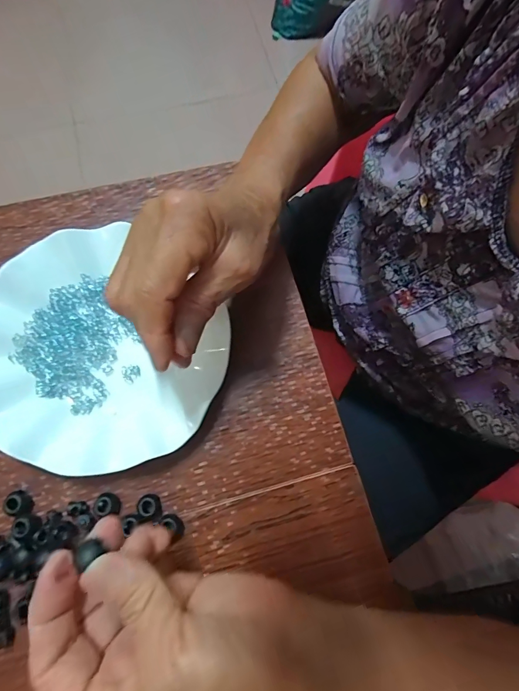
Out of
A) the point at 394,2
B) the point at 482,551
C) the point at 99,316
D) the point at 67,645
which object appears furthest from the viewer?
the point at 482,551

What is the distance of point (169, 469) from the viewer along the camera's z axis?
10.59 inches

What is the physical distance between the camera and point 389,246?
269 millimetres

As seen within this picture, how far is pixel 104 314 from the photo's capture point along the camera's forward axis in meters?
0.29

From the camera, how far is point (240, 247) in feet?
0.62

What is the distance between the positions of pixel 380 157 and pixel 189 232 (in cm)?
18.3

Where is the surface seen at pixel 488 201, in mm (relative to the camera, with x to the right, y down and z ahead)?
(123, -78, 198)

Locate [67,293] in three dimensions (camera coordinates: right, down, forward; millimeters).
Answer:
(-153, -42, 290)

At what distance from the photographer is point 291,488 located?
27.0 centimetres

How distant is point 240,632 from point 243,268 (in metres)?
0.16

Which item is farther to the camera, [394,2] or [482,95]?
[394,2]

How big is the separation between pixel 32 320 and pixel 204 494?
18.5 cm

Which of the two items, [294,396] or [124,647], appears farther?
[294,396]

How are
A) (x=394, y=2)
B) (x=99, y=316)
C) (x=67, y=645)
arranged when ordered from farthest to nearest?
(x=99, y=316) > (x=394, y=2) > (x=67, y=645)

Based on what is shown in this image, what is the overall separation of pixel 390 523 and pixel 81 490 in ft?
0.97

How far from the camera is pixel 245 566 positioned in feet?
0.84

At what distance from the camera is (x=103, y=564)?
164 millimetres

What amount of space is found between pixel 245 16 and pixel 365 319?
1794 millimetres

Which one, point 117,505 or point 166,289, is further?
point 117,505

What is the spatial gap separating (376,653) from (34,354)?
27.8 centimetres

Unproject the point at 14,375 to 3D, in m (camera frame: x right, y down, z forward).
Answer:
(-0.179, 0.022, 0.269)

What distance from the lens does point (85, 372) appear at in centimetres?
27.8

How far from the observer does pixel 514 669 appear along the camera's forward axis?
0.20 m
